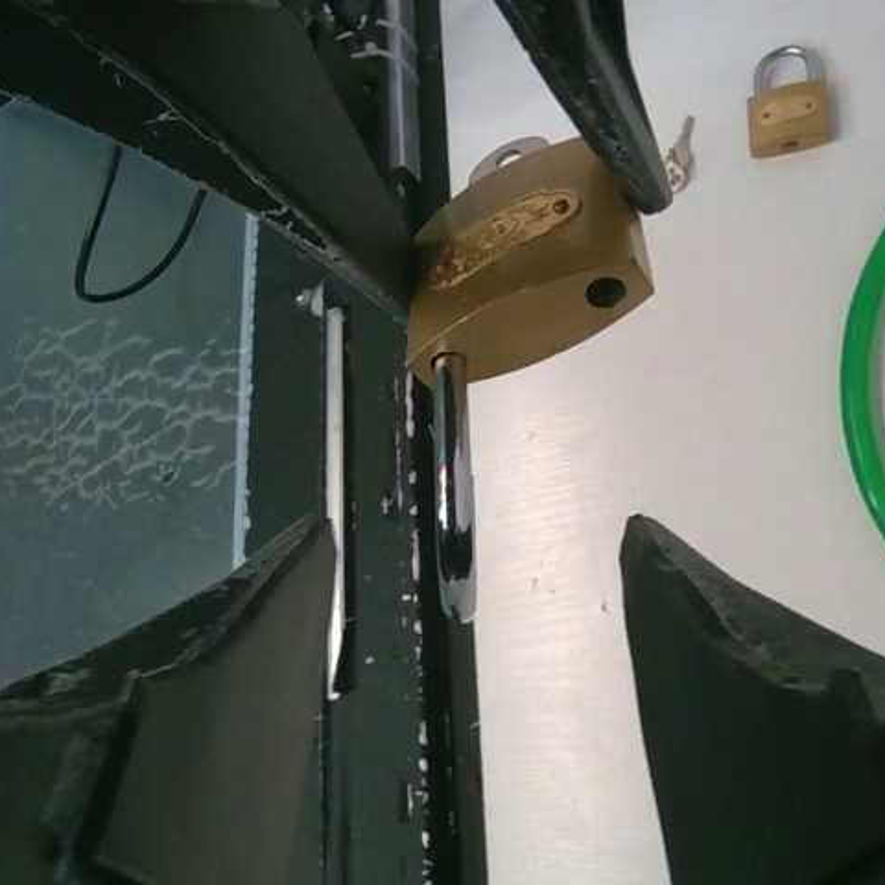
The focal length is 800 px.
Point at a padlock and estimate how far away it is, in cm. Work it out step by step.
Location: (788, 109)
Edge pixels: (747, 106), (827, 93)
Size in the image = √((827 - 747)² + (106 - 93)²) = 81 px
True size ≈ 3.7 cm
Distance = focal length · true size / size in the image = 800 · 3.7 / 81 = 36.5 cm
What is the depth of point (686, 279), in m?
0.40
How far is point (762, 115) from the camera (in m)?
0.39
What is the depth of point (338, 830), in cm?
40.0
